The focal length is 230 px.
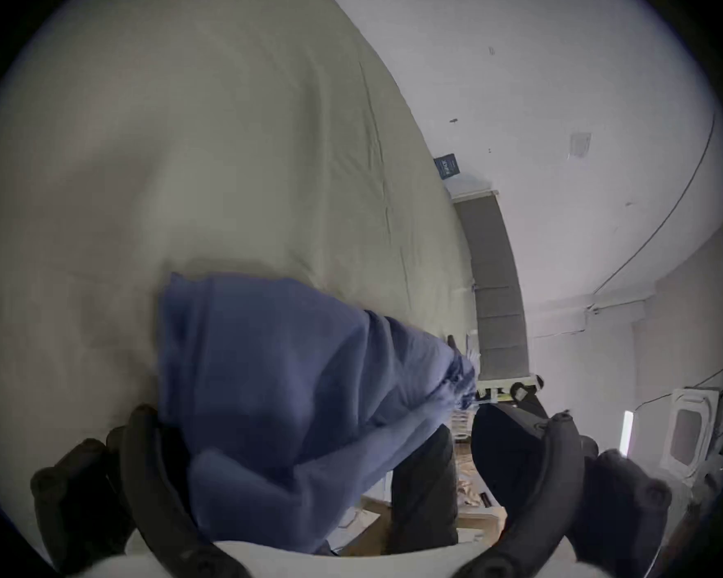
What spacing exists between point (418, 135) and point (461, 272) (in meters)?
0.598

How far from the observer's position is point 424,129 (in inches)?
39.21

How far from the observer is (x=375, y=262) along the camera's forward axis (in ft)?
0.762

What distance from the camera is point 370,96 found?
32.8cm

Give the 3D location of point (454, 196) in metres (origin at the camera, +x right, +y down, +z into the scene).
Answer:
(0.642, -0.643, 1.451)

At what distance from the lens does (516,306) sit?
1.063 m

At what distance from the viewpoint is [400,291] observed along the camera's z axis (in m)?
0.285

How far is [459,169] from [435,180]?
0.524 metres

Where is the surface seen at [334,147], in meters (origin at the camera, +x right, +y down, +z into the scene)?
(-0.025, -0.133, 0.192)

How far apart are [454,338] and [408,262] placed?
15.63 inches

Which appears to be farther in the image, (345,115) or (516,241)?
(516,241)

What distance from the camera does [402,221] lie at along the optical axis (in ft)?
1.098

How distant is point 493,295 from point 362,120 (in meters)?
1.140

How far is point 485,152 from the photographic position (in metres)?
1.078

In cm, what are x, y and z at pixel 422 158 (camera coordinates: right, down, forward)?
(20.7, -44.4, 69.3)

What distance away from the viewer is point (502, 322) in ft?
3.504

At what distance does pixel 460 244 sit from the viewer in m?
1.065

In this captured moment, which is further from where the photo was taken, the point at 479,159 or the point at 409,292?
the point at 479,159

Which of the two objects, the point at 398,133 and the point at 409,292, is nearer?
the point at 409,292

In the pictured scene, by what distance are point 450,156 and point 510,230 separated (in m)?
1.059

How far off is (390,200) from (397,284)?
12.0cm

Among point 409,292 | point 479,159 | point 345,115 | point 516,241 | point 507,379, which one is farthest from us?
point 516,241

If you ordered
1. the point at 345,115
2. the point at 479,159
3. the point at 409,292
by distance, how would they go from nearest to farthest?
the point at 345,115
the point at 409,292
the point at 479,159
